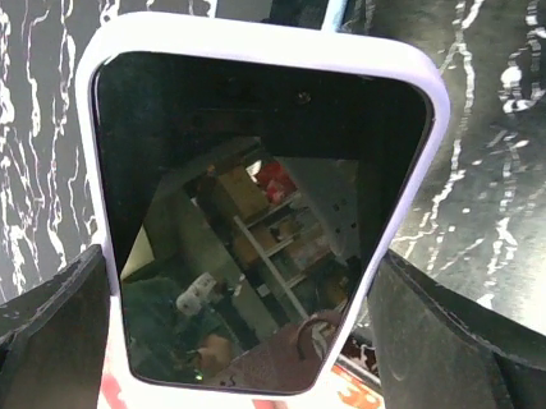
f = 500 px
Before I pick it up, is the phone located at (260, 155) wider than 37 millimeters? yes
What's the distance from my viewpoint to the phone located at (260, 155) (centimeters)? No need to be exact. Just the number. 11
